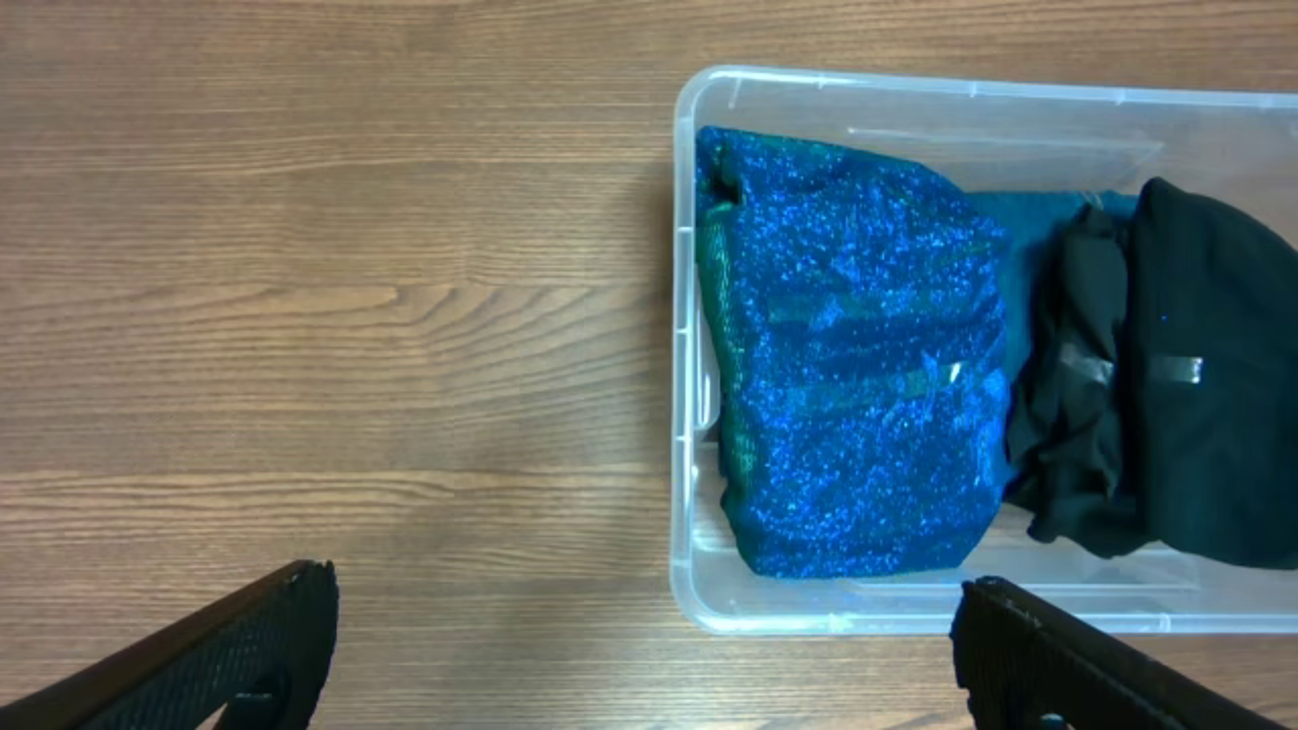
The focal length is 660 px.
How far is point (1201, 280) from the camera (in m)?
0.34
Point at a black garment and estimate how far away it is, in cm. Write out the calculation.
Pixel: (1157, 457)
Edge pixels: (1151, 181), (1151, 538)
Span in the image = 538 − 181 = 357 px
Physical span ≈ 18.9 cm
Depth = focal length × physical span / span in the image = 660 × 18.9 / 357 = 34.9 cm
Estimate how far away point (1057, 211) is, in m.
0.41
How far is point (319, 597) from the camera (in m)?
0.09
